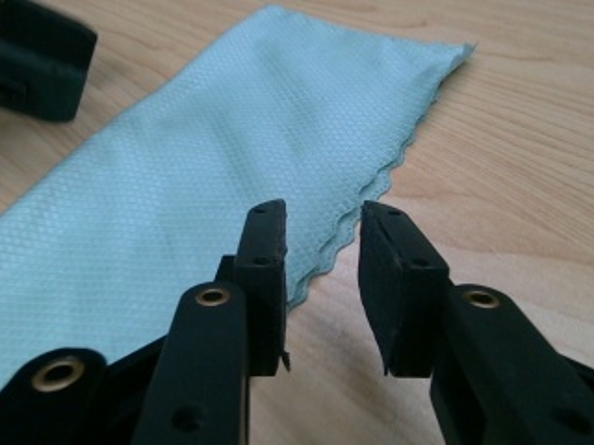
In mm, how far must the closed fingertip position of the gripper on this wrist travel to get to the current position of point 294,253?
33

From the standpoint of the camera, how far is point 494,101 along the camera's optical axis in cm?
18.0

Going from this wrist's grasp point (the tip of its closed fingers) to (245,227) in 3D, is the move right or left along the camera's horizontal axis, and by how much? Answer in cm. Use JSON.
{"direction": "left", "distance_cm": 1.8}

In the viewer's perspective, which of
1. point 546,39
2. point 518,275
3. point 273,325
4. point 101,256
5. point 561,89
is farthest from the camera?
point 546,39

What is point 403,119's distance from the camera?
0.177 meters

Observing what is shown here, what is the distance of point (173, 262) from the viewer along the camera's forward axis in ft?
0.486

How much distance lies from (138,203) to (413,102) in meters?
0.128

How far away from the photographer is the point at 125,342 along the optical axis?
131 mm

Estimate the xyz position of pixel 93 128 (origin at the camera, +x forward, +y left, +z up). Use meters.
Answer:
(0.200, 0.102, 0.047)

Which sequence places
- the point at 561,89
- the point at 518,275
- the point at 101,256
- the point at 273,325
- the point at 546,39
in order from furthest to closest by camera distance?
the point at 546,39 > the point at 561,89 > the point at 101,256 > the point at 518,275 > the point at 273,325

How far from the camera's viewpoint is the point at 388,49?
0.210m

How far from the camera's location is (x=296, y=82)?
7.99 inches

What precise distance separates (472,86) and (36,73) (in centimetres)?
18.9

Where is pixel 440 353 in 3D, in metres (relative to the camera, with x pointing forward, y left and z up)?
(0.074, -0.026, -0.024)

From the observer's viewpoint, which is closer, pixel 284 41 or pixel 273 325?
pixel 273 325

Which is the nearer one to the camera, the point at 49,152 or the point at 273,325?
the point at 273,325

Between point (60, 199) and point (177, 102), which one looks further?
point (177, 102)

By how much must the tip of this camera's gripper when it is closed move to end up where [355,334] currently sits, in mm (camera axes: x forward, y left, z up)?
(14, -11, -29)

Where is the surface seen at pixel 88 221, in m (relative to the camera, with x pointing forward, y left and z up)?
(0.164, 0.086, 0.000)

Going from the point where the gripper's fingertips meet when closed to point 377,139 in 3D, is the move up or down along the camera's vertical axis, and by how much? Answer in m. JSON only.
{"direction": "up", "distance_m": 0.042}

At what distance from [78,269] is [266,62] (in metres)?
0.139

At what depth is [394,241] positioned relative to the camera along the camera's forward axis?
80 mm

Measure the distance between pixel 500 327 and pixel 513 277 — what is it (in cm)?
7.8

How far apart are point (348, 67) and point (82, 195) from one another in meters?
0.140

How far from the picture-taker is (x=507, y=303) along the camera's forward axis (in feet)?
0.227

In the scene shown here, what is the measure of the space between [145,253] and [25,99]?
0.083 meters

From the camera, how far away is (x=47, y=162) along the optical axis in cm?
18.9
